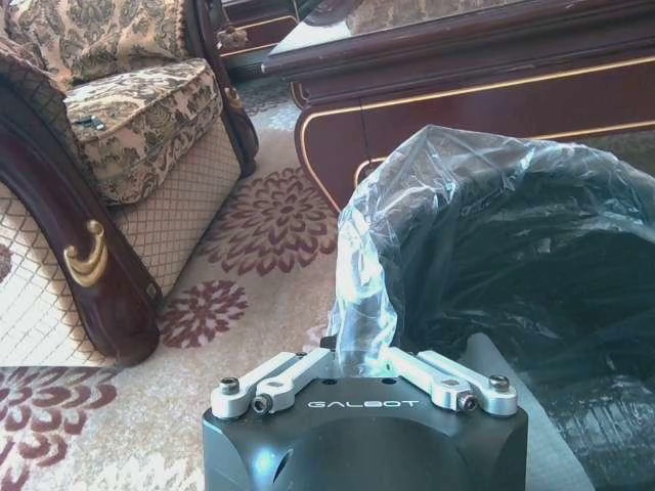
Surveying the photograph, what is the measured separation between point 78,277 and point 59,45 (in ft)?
3.057

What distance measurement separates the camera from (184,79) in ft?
3.296

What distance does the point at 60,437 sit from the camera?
77.1 centimetres

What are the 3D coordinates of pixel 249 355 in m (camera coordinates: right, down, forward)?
(-0.167, 0.216, 0.832)

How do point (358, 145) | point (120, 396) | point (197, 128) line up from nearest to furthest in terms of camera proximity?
1. point (358, 145)
2. point (120, 396)
3. point (197, 128)

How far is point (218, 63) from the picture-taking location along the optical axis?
1231 mm

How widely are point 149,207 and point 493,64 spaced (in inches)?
29.86

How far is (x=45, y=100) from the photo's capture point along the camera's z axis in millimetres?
657

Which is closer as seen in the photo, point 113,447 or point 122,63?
point 113,447

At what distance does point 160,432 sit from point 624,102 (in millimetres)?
930

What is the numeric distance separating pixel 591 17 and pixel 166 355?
3.095 ft

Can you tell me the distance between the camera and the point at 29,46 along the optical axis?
1.235m

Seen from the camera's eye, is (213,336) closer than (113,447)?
No

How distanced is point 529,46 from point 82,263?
2.606 feet

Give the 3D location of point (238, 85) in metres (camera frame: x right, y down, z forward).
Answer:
(-0.601, -1.092, 2.643)

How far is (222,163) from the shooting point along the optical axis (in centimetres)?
129.9

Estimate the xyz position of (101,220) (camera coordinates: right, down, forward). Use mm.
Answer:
(-437, -59, 766)

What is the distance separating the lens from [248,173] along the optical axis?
4.897 ft

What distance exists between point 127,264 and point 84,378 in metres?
0.285

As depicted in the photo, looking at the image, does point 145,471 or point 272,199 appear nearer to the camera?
point 145,471

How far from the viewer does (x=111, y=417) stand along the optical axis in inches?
30.76

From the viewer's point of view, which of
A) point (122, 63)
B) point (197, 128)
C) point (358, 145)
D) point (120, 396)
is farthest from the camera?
point (122, 63)

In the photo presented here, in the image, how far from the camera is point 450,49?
54.9cm
